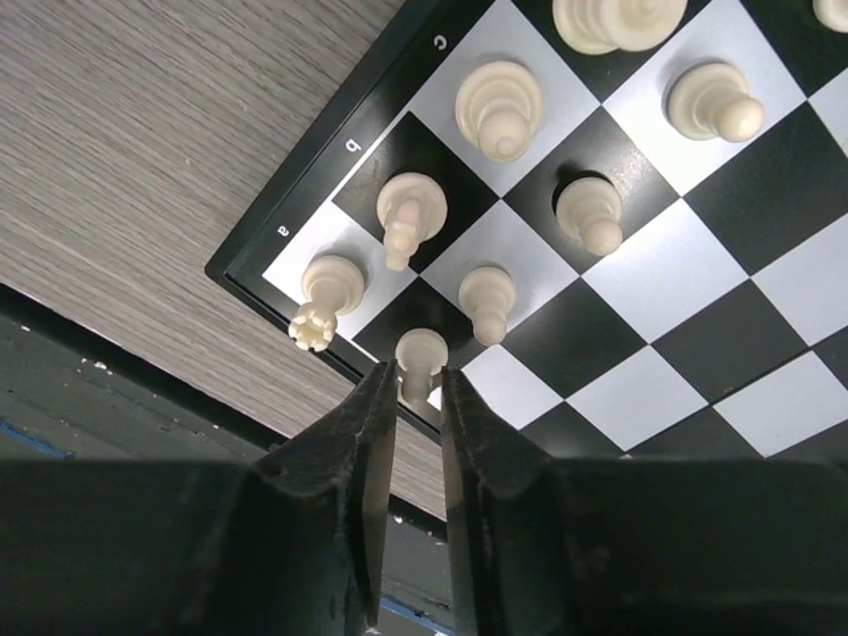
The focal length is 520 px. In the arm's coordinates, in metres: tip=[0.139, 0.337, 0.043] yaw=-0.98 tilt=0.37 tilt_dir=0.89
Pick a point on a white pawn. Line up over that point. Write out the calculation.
White pawn: at (423, 350)
Where the gripper would land: (416, 380)
Gap right in the picture ≈ 0.001 m
Gap up in the picture ≈ 0.007 m
Picture right, in the arm's axes = (cos(yaw), sin(yaw)) = (cos(-0.98), sin(-0.98)) = (0.557, -0.830)
Picture up, in the arm's axes = (-sin(yaw), cos(yaw)) = (0.830, 0.557)
Move = gap right × picture right + gap up × picture up = 0.001 × (0.557, -0.830) + 0.007 × (0.830, 0.557) = (0.006, 0.003) m
Goal = tip + move = (0.139, 0.337) + (0.006, 0.003) = (0.145, 0.340) m
Length of the move = √(0.006² + 0.003²) = 0.007 m
Lined up before the move (within 0.02 m)? 0.007 < 0.02, so yes
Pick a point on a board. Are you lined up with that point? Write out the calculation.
Board: at (636, 285)
Where the gripper would land: (416, 380)
Gap right in the picture ≈ 0.059 m
Gap up in the picture ≈ 0.028 m
Picture right, in the arm's axes = (cos(yaw), sin(yaw)) = (cos(-0.98), sin(-0.98)) = (0.557, -0.830)
Picture up, in the arm's axes = (-sin(yaw), cos(yaw)) = (0.830, 0.557)
Move = gap right × picture right + gap up × picture up = 0.059 × (0.557, -0.830) + 0.028 × (0.830, 0.557) = (0.056, -0.033) m
Goal = tip + move = (0.139, 0.337) + (0.056, -0.033) = (0.195, 0.304) m
Length of the move = √(0.056² + (-0.033)²) = 0.065 m
Lined up (within 0.02 m)? 0.065 ≥ 0.02, so no
